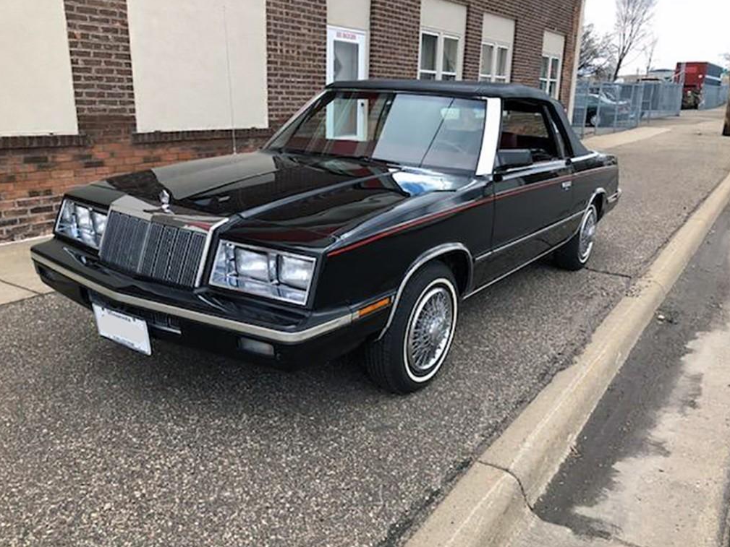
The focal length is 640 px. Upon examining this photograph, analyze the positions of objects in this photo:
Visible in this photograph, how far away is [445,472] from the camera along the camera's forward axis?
2.77 metres

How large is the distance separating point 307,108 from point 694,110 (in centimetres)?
4252

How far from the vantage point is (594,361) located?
3955 mm

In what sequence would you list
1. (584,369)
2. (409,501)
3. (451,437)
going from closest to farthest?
(409,501) → (451,437) → (584,369)

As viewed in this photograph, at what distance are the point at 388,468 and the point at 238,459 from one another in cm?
66

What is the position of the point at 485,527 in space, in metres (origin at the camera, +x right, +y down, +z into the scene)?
(0.47, 0.98, 2.46)

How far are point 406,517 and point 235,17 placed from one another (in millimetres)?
6631

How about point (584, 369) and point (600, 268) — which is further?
point (600, 268)

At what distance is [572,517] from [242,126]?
254 inches

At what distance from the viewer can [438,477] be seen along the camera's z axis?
273 centimetres

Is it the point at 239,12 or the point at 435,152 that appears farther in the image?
the point at 239,12

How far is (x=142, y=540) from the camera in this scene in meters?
2.29

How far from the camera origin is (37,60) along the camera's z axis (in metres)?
5.73

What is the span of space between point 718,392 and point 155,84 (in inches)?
235

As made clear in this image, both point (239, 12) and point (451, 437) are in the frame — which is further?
point (239, 12)

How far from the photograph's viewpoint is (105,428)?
298 cm

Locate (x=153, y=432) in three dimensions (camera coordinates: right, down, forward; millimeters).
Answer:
(-984, 741, 2958)

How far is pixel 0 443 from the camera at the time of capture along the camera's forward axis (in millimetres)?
2848

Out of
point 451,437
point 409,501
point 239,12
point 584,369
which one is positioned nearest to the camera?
point 409,501

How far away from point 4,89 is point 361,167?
3737mm

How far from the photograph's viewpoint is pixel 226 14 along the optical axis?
737cm

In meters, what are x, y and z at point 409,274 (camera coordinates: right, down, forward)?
(0.22, 0.00, 3.13)

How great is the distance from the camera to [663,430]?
350 centimetres
